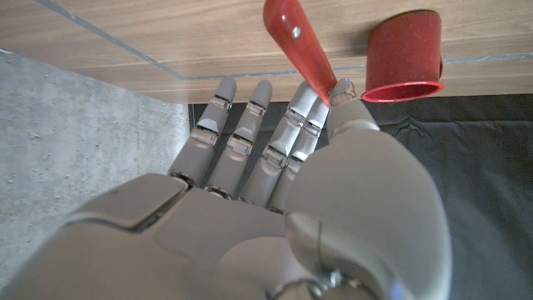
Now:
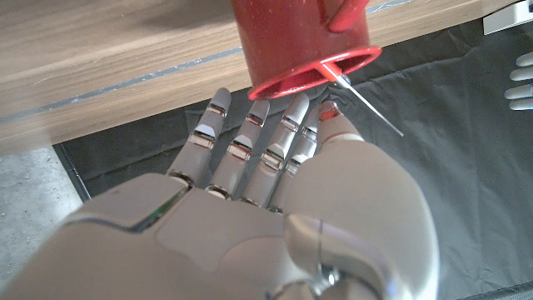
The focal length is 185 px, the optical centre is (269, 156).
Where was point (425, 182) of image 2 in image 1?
[497, 239]
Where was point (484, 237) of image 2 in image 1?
out of view
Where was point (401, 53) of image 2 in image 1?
[496, 105]
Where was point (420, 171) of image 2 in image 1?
[493, 226]
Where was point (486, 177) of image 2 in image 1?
out of view
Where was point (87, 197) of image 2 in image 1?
hidden
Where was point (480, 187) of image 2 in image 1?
out of view
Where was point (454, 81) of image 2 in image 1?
out of view
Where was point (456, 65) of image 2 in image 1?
out of view
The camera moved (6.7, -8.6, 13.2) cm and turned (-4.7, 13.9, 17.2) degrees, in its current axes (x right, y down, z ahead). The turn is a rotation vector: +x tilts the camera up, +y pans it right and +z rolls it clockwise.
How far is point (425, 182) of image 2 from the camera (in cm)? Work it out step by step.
In image 1: (497, 239)
Lens distortion: small, but non-square pixels can throw off triangulation
Estimated depth ≈ 58.4 cm
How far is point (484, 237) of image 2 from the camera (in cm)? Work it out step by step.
In image 1: out of view, so can't triangulate
Estimated depth ≈ 61.9 cm
